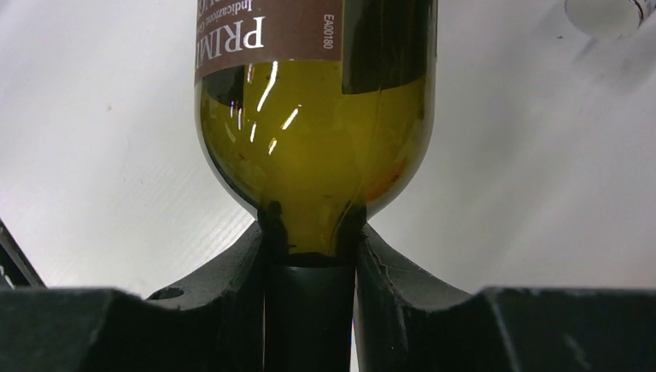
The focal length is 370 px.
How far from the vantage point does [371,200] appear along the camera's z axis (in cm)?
10.0

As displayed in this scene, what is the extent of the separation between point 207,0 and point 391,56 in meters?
0.049

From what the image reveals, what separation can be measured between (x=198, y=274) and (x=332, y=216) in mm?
36

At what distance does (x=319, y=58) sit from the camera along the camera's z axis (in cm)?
8.3

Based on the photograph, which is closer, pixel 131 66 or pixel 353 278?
pixel 353 278

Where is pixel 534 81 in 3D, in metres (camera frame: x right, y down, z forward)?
(0.130, -0.066, 0.235)

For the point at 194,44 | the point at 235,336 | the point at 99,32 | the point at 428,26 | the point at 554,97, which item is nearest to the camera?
the point at 235,336

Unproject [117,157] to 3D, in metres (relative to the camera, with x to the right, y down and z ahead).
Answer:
(-0.174, -0.023, 0.298)

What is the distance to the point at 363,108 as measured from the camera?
8.9 centimetres

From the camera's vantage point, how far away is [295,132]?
0.291 feet

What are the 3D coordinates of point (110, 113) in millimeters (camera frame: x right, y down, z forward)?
(-185, -62, 305)

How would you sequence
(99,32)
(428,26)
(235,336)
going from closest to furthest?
(235,336) < (428,26) < (99,32)

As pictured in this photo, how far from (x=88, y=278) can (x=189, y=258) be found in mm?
94

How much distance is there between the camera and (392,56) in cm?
9.0

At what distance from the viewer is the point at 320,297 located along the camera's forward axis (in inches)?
3.98

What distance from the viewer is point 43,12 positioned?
33.8 centimetres

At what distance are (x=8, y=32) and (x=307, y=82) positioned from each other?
42.3 cm

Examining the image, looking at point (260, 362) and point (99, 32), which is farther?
point (99, 32)

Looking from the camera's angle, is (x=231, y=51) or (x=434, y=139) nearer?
(x=231, y=51)

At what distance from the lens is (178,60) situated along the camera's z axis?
0.297 meters

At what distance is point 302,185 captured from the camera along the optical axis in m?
0.093

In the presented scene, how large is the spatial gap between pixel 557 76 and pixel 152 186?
0.296 m

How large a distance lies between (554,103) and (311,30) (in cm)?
20.8
